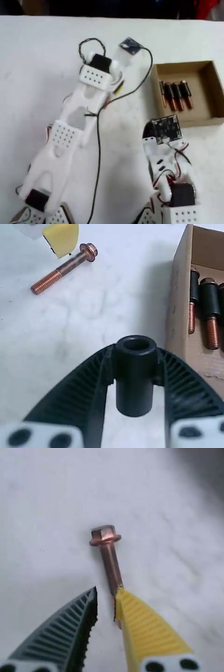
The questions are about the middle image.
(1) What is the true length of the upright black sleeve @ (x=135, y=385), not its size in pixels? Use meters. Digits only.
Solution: 0.04
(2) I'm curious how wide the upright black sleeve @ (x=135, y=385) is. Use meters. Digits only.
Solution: 0.02
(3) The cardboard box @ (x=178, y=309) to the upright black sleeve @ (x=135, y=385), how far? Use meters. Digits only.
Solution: 0.10
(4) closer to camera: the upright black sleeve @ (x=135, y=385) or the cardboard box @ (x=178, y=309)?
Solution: upright black sleeve
